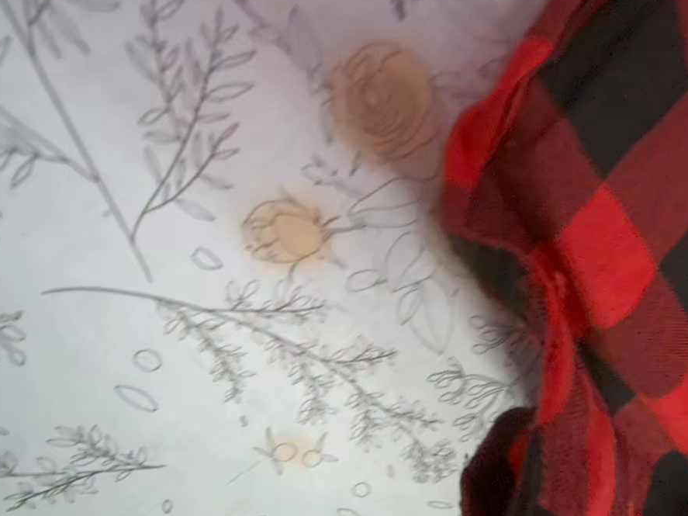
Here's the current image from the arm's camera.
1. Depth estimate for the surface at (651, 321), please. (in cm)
Approximately 15.5cm.
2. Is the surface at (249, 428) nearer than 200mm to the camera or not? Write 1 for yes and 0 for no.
1
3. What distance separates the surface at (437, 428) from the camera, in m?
0.173m or so.
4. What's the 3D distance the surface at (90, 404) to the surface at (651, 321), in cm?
Best guess: 16.5cm.
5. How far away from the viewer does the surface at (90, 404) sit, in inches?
That's 6.0in.
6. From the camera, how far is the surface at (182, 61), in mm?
That's 126mm.
